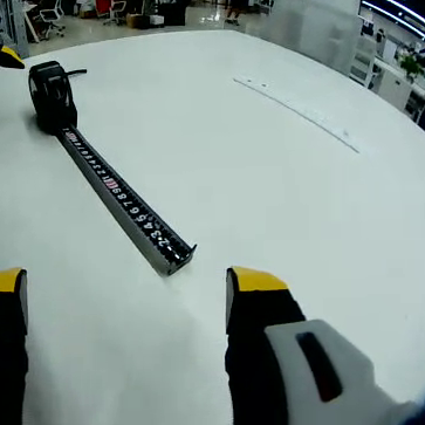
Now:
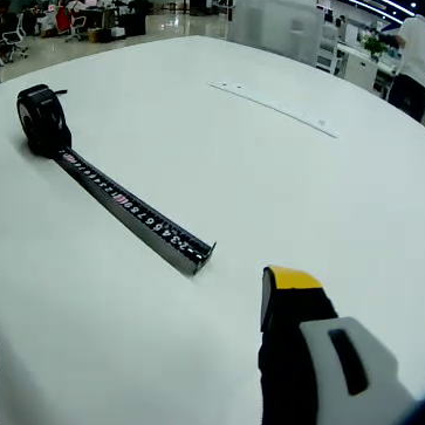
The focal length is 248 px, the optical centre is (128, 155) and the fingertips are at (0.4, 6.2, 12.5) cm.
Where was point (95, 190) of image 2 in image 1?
[88, 171]
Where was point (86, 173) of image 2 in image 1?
[83, 153]
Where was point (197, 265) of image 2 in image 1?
[171, 265]
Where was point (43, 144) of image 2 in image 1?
[46, 120]
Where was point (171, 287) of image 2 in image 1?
[146, 283]
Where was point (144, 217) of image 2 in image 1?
[130, 205]
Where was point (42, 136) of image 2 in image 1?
[45, 112]
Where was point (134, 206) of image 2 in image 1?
[122, 192]
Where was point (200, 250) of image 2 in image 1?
[179, 250]
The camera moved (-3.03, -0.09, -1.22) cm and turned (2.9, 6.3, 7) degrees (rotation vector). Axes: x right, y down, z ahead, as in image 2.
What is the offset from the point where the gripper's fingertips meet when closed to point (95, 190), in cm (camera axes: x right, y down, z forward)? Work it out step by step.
Same point in image 1: (88, 171)
Lens distortion: small
With the camera's turn undone = (88, 171) rotated by (-2.9, -6.3, -7) degrees = (62, 191)
Shift in x = 62 - 95 = -33 px
Pixels from centre = 62 - 128 = -66 px
Depth = (focal length * move right - pixels from centre * move ahead) / shift = (248 * (-3.03) - (-66) * (-1.22)) / (-33) = (-751.44 - 80.52) / (-33) = -831.96 / (-33) = 25.2 cm
Right of the camera = (x - centre x) * depth / focal length = (95 - 128) * 25.2 / 248 = -3.4 cm
Down from the camera = (y - centre y) * depth / focal length = (190 - 155) * 25.2 / 248 = 3.6 cm
Offset = (right, down, depth) - fingertips = (-3.4, 3.6, 25.2) - (0.4, 6.2, 12.5) = (-3.8, -2.6, 12.7) cm
If I closed now, would that point be between the fingertips? no
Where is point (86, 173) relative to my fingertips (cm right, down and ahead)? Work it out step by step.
Same point in image 1: (83, 153)
Lens distortion: small
With the camera's turn undone = (83, 153) rotated by (-2.9, -6.3, -7) degrees = (55, 173)
Shift in x = 55 - 86 = -31 px
Pixels from centre = 55 - 128 = -73 px
Depth = (focal length * move right - pixels from centre * move ahead) / shift = (248 * (-3.03) - (-73) * (-1.22)) / (-31) = (-751.44 - 89.06) / (-31) = -840.5 / (-31) = 27.1 cm
Right of the camera = (x - centre x) * depth / focal length = (86 - 128) * 27.1 / 248 = -4.6 cm
Down from the camera = (y - centre y) * depth / focal length = (173 - 155) * 27.1 / 248 = 2.0 cm
Offset = (right, down, depth) - fingertips = (-4.6, 2.0, 27.1) - (0.4, 6.2, 12.5) = (-5.0, -4.2, 14.6) cm
If I closed now, would that point be between the fingertips? no
